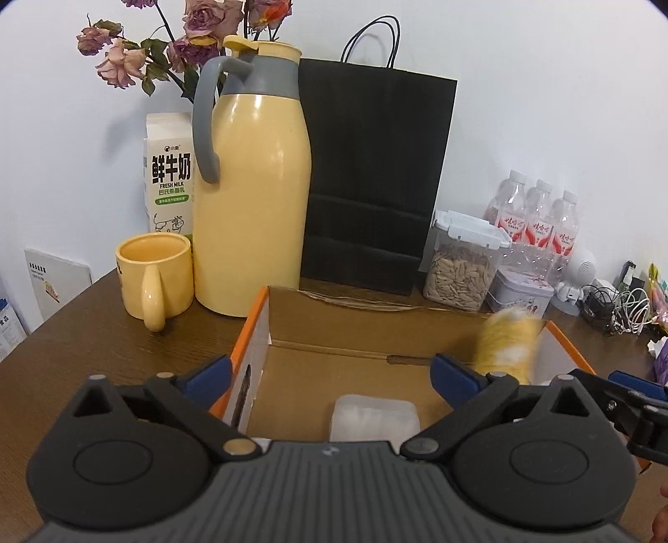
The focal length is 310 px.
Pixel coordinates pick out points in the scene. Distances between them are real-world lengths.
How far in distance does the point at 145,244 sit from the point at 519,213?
587 mm

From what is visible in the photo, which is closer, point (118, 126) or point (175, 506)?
point (175, 506)

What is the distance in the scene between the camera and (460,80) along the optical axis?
419 mm

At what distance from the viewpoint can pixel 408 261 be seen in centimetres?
44.8

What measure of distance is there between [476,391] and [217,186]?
0.937 feet

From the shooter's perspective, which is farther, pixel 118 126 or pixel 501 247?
pixel 118 126

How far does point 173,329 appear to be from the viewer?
1.032ft

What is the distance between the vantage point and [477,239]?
0.396 m

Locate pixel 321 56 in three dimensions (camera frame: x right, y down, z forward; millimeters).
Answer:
(-18, -378, 430)

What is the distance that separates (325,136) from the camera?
0.402m

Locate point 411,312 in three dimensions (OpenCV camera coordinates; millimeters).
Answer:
(78, 33, 297)

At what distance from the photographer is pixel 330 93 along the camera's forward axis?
37.7 cm

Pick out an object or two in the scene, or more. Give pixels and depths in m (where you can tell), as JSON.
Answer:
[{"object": "white packet", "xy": [374, 418], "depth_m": 0.201}, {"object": "yellow mug", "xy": [155, 280], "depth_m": 0.275}, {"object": "toy", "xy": [507, 347]}, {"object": "yellow thermos jug", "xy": [253, 184], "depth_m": 0.294}, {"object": "black paper bag", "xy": [372, 176], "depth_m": 0.412}, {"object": "milk carton", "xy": [169, 176], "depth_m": 0.377}]

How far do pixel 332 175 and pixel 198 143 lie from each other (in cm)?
21.7

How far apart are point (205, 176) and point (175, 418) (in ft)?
0.844

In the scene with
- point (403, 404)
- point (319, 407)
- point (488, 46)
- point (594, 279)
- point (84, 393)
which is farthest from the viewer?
point (594, 279)

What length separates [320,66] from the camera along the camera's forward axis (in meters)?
0.362

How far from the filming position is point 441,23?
0.374 m
